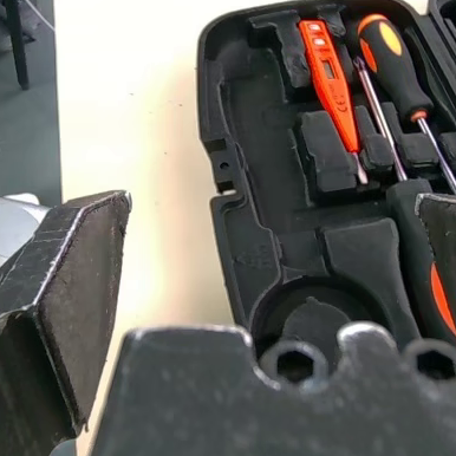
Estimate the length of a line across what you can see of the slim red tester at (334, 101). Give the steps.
Physical size: about 1.7 cm
Endpoints: (322, 106), (350, 96)
Size in pixels = sqrt((350 - 322)^2 + (106 - 96)^2) = 30 px
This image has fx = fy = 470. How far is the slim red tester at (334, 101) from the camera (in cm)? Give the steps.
Depth = focal length * physical size / size in pixels = 470 * 1.7 / 30 = 26.6 cm
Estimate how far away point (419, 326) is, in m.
0.197
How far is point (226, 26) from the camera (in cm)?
29.9
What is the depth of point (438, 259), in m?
0.097
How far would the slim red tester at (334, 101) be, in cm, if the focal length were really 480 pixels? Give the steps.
Depth = focal length * physical size / size in pixels = 480 * 1.7 / 30 = 27.2 cm
